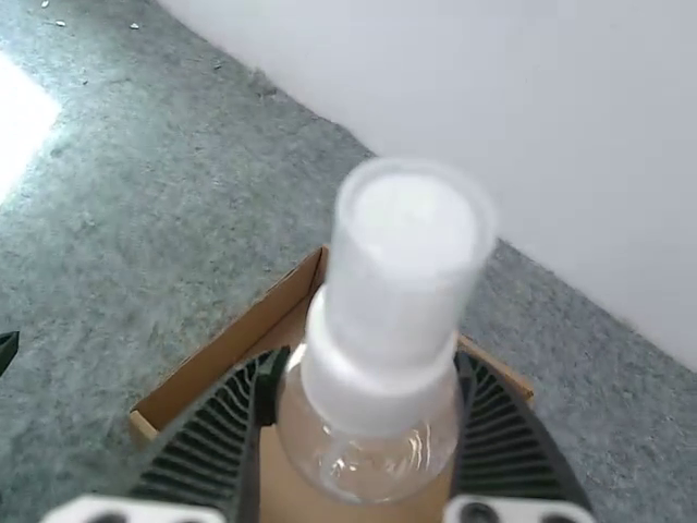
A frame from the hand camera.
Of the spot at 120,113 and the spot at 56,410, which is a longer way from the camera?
spot at 120,113
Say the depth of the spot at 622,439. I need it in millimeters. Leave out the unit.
426
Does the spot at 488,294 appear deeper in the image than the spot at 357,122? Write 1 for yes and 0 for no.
0
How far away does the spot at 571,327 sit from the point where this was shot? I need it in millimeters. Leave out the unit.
490
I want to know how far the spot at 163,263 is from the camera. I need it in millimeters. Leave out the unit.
399
